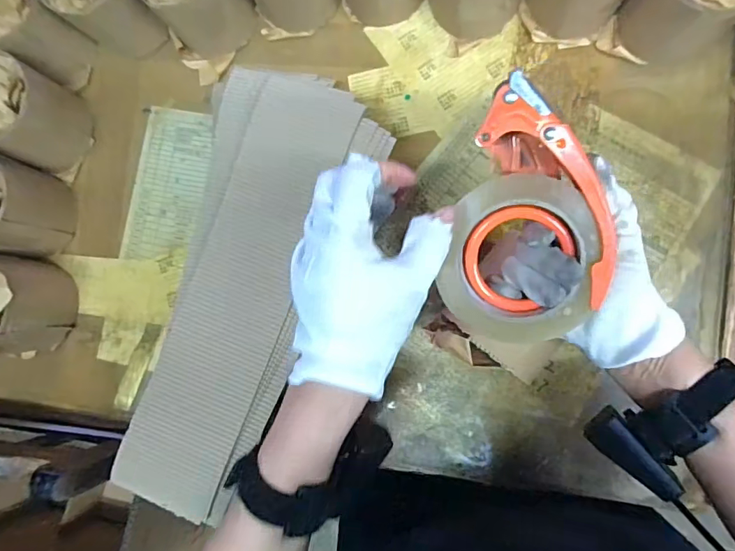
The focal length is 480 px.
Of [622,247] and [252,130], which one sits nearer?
[622,247]

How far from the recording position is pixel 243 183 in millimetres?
448

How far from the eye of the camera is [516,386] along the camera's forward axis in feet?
1.595

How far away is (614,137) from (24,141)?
60.6 centimetres

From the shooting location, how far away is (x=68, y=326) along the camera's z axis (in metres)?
0.571

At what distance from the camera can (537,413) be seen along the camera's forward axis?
0.481m

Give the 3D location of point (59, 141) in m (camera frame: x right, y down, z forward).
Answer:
(-0.338, -0.147, 0.544)

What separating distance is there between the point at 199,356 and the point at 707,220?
20.19 inches

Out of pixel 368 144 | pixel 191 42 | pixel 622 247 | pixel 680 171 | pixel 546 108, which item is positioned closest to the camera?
pixel 546 108

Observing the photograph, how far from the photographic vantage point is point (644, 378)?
0.333m

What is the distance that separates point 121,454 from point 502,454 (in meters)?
0.365

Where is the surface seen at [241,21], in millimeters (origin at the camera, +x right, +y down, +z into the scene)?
(-136, -276, 531)

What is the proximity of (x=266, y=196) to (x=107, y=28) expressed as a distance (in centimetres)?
28.5

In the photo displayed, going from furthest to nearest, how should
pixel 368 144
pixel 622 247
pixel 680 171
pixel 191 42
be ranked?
pixel 191 42
pixel 680 171
pixel 368 144
pixel 622 247

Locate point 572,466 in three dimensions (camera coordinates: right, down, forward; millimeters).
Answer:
(202, 188, 471)

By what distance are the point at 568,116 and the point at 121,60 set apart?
0.506m

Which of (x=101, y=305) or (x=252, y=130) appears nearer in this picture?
(x=252, y=130)

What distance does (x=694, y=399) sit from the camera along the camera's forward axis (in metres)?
0.310

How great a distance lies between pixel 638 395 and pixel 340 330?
22.5 centimetres

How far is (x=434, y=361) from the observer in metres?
0.501

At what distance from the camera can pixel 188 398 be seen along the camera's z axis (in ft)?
1.523

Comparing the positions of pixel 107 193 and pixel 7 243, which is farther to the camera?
pixel 107 193

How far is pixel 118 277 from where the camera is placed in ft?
1.847
